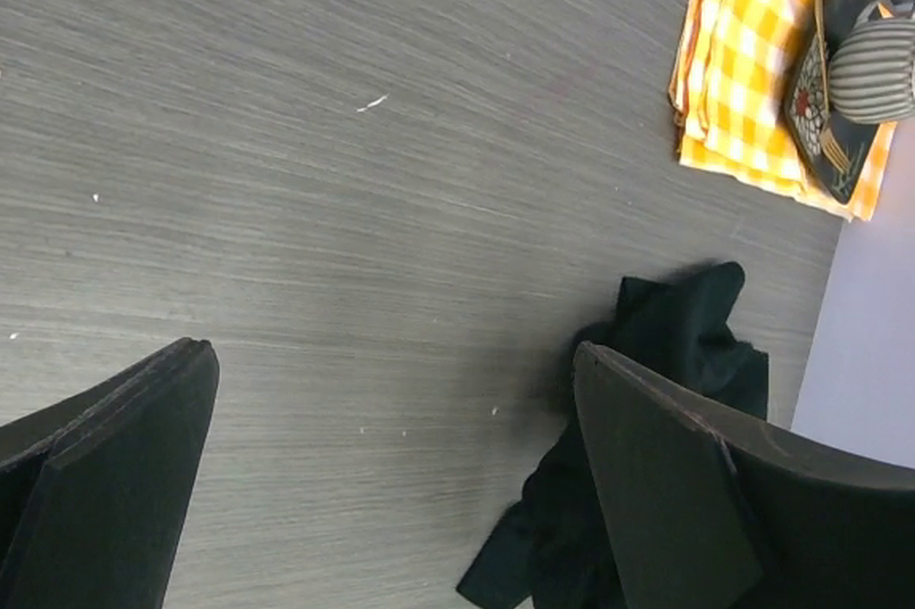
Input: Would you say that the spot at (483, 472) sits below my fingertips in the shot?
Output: yes
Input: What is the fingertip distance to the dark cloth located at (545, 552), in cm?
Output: 40.2
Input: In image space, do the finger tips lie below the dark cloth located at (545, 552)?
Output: no
